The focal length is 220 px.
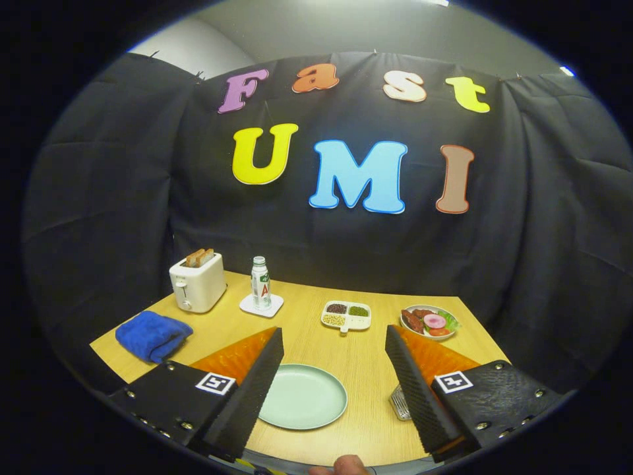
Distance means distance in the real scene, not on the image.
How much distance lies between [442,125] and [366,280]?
81.2 centimetres

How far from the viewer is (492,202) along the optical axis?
64.9 centimetres

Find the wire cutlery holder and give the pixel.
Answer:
(400, 402)

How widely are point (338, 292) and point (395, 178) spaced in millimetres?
561

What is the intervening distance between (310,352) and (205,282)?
1.326 feet

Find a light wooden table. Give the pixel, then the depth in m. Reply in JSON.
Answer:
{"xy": [359, 363], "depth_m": 0.436}

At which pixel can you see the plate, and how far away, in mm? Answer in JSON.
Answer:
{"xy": [302, 397], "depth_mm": 316}

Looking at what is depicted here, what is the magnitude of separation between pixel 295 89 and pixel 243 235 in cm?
83.4

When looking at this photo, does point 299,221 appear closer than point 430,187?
No

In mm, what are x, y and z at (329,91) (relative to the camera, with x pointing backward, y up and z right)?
(-749, 748, 41)

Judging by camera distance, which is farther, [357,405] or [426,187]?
[426,187]

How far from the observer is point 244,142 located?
0.881 meters

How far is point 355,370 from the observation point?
41.0 centimetres

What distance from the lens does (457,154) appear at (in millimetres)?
662

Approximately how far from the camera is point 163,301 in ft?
2.025

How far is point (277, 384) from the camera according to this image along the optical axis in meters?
0.348

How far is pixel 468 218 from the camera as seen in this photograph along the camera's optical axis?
69.3 cm

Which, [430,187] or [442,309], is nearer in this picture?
[442,309]

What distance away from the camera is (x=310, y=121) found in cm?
79.1

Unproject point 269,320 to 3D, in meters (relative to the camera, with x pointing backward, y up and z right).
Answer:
(-0.615, -0.294, -0.151)
